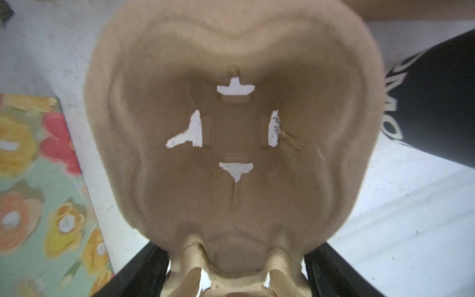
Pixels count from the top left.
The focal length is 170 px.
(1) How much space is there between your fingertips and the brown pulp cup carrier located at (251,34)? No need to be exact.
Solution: 93 mm.
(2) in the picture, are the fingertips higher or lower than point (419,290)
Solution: Higher.
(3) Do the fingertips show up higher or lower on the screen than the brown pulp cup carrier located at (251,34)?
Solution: Lower.
